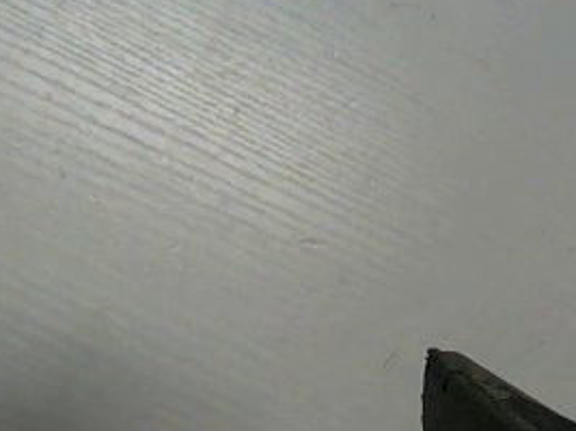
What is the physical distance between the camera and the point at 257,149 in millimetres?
268

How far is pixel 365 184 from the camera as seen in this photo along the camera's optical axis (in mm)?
280

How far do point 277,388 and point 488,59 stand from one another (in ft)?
0.429

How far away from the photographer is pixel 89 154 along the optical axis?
0.252m

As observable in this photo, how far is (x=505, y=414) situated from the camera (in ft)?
0.361

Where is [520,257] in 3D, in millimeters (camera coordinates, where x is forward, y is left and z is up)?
(299, -80, -15)

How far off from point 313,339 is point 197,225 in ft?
0.176

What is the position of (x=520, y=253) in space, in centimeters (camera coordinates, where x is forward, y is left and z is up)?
(29.9, -8.0, -1.4)

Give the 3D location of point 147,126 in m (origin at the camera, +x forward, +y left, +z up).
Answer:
(0.257, 0.043, 0.027)

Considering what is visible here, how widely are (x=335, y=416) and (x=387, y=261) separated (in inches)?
2.12

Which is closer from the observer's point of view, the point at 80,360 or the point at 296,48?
the point at 80,360

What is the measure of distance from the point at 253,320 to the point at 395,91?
3.46 inches

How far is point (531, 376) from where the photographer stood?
301mm

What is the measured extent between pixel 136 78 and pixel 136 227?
1.77 inches

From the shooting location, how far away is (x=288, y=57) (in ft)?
0.890

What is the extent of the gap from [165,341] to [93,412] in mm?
31

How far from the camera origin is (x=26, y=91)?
246 mm

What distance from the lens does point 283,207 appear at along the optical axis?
27.1cm

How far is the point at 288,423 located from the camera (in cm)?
27.2
